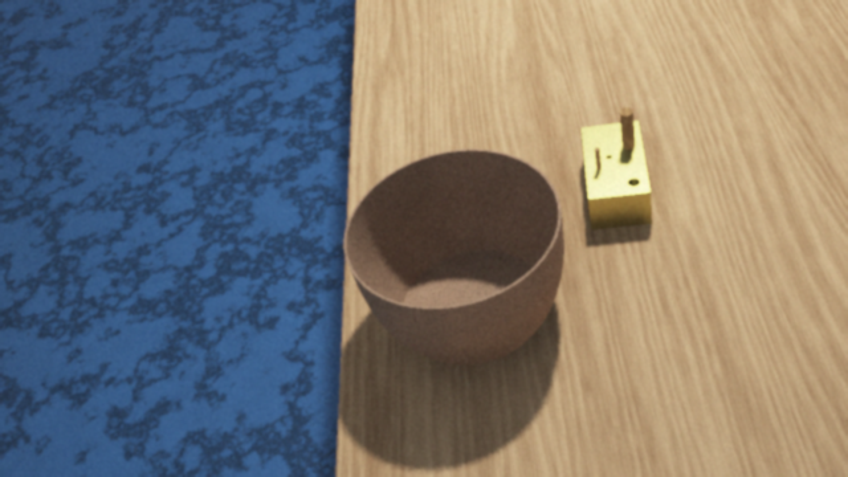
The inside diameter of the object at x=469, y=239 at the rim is 15.3 cm.
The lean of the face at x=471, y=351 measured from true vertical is 16°.
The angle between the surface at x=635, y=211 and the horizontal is 90°.
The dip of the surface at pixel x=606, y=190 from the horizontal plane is 1°.
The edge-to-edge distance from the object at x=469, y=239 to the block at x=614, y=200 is 4.5 cm.
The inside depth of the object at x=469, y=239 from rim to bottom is 9.2 cm.
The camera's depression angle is 45°.
